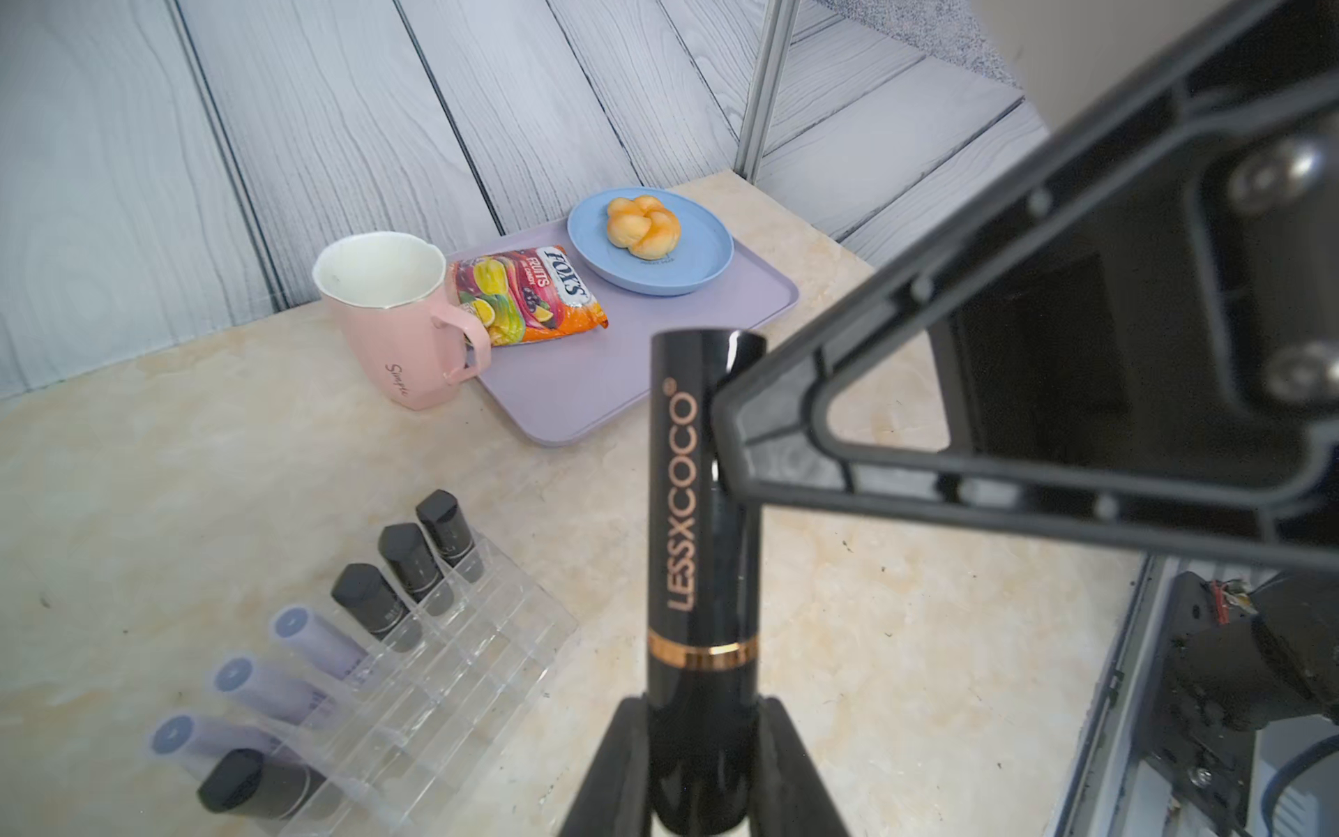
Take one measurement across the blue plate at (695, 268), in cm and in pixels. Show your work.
True size ≈ 19.2 cm
Opposite edges: (569, 214), (727, 267)
Apparent size = √((727 − 569)² + (267 − 214)²) = 167 px
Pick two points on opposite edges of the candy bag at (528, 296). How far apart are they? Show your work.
True size ≈ 9.4 cm
Opposite edges: (519, 250), (538, 342)
Apparent size = √((538 − 519)² + (342 − 250)²) = 94 px
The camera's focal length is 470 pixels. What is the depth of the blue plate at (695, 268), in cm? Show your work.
Depth = focal length × true size ÷ apparent size = 470 × 19.2 ÷ 167 = 54.0 cm
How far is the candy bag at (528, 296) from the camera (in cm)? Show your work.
Depth = focal length × true size ÷ apparent size = 470 × 9.4 ÷ 94 = 47.0 cm
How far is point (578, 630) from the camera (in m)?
0.314
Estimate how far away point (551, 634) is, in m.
0.310
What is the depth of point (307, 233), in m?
0.427
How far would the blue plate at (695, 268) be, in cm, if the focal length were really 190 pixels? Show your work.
Depth = focal length × true size ÷ apparent size = 190 × 19.2 ÷ 167 = 21.8 cm
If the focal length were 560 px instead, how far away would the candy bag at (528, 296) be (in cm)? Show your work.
Depth = focal length × true size ÷ apparent size = 560 × 9.4 ÷ 94 = 56.0 cm
